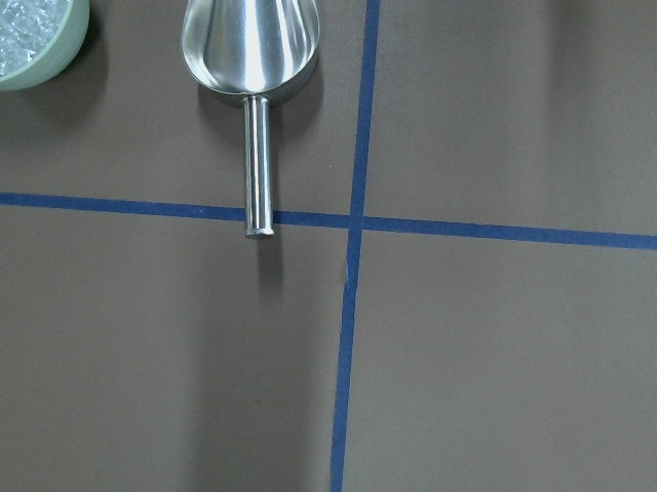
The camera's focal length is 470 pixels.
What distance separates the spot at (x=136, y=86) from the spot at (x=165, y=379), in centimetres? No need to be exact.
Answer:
23 centimetres
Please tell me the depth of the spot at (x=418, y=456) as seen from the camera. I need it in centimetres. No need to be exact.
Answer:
34 centimetres
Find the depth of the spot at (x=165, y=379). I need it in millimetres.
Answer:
359 millimetres
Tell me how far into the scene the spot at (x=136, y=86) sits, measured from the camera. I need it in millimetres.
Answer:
374 millimetres
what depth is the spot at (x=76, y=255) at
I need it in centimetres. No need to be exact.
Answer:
37 centimetres
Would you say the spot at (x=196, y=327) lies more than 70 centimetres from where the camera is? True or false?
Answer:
False
